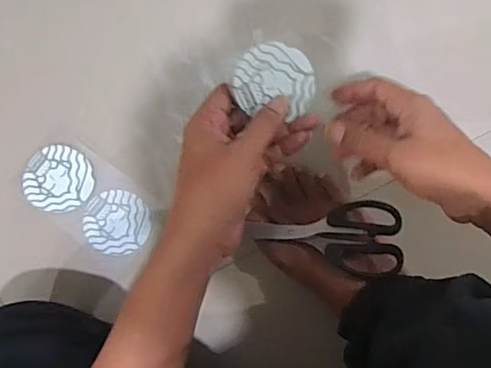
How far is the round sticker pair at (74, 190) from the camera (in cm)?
52.5
